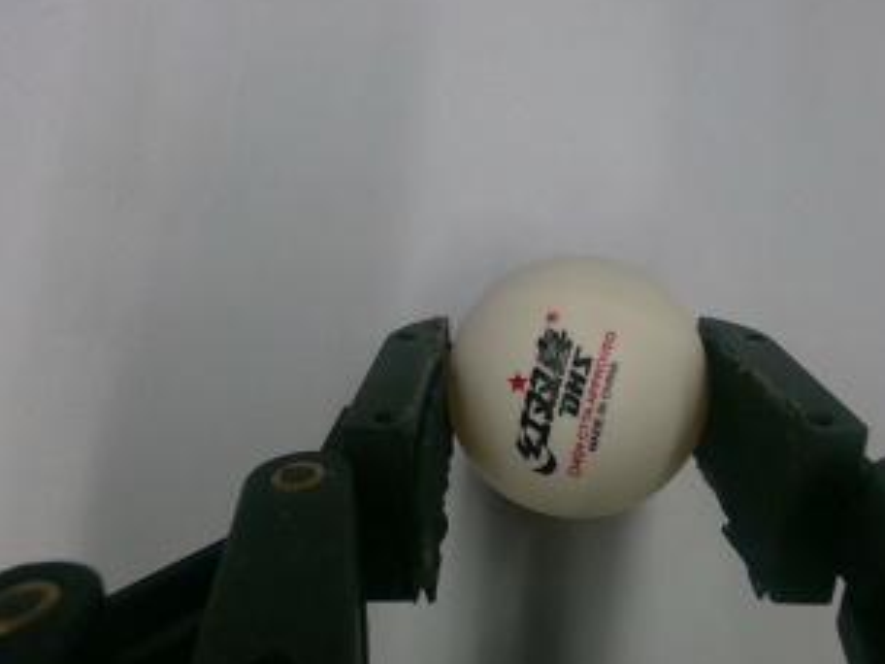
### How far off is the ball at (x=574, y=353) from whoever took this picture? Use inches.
3 in

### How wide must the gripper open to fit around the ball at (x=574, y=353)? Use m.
0.03 m

